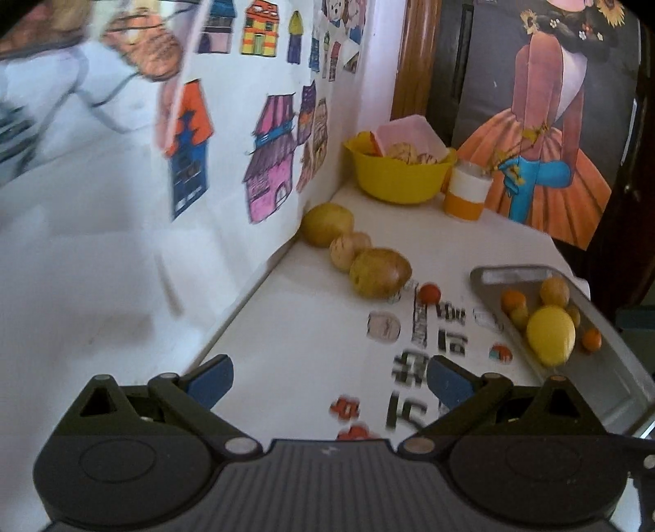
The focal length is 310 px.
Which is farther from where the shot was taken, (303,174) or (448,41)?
(448,41)

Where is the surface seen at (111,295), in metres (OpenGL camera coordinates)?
(-0.111, -0.006, -0.126)

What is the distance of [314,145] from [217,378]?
29.6cm

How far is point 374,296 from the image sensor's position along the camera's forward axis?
0.975 ft

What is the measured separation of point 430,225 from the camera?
1.607ft

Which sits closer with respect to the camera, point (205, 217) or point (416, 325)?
point (205, 217)

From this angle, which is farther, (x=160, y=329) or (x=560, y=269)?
(x=560, y=269)

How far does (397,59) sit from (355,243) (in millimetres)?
484

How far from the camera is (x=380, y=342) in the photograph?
10.51 inches

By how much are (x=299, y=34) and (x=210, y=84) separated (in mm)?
118

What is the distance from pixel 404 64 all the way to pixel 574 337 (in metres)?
0.590

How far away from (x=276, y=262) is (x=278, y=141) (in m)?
0.144

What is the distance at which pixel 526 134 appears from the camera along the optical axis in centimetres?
43.5

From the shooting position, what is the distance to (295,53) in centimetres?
20.0

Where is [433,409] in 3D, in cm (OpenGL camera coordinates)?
(8.1, -9.8, -21.2)

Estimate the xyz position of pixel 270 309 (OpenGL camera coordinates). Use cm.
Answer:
(-5.6, -2.5, -28.3)

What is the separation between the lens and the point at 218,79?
0.145 metres

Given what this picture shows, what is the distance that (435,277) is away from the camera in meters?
0.363

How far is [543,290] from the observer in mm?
337

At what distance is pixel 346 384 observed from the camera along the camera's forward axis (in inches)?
8.90

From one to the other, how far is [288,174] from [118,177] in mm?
186

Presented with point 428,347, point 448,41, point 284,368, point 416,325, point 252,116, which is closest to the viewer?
point 252,116

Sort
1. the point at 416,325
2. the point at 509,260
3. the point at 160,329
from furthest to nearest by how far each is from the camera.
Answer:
the point at 509,260, the point at 416,325, the point at 160,329
